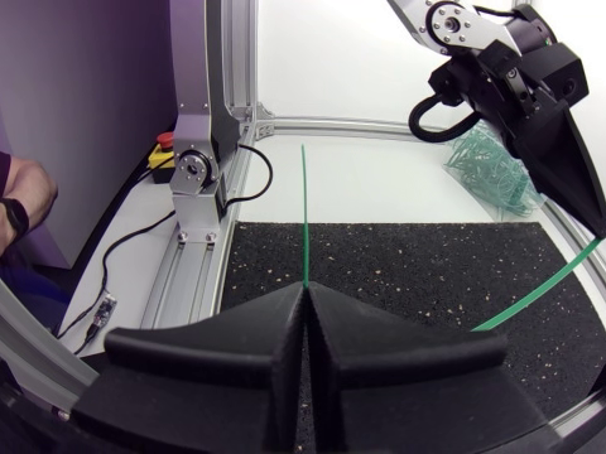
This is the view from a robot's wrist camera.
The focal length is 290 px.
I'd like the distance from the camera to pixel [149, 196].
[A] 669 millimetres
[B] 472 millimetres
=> B
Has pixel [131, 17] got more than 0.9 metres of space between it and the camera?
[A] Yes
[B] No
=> A
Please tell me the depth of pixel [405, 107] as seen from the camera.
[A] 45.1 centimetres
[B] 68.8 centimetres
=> B
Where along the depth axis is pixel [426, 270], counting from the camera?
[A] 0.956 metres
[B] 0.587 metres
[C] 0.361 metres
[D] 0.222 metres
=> C
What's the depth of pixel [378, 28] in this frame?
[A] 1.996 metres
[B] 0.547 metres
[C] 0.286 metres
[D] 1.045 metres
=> B
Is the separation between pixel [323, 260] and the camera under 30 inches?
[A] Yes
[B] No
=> A
